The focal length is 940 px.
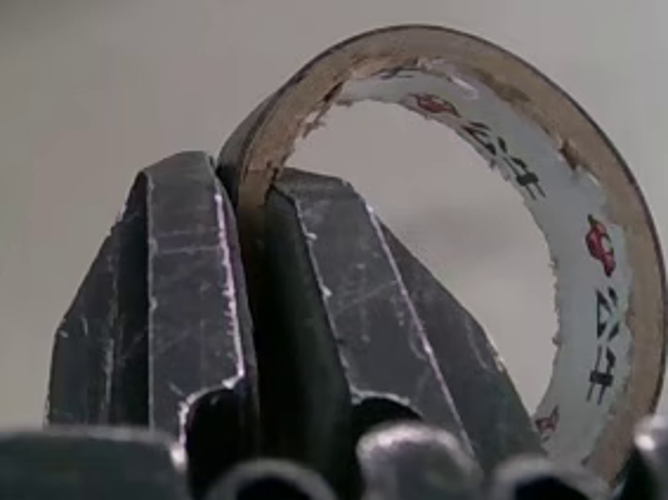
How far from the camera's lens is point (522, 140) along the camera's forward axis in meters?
0.12

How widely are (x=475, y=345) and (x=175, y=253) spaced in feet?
0.08

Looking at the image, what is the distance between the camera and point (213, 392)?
64 millimetres

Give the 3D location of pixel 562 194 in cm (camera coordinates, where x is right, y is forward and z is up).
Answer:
(2.7, 12.0, 0.7)

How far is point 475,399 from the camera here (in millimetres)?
68

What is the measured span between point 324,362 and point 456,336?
11 mm

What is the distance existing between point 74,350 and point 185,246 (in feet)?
0.04

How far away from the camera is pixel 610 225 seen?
11.5cm

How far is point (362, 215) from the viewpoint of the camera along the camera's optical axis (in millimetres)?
84

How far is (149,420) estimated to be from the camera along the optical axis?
6.2 centimetres

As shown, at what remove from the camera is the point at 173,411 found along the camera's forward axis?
0.06 metres

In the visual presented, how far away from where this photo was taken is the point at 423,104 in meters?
0.13

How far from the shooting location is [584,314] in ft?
0.39

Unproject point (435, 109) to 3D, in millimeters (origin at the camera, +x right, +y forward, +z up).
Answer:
(13, 129, 19)

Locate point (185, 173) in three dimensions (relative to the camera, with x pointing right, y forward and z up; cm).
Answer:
(-1.5, 9.3, 0.8)

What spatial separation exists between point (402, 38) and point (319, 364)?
0.06 meters

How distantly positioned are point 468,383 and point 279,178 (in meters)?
0.04
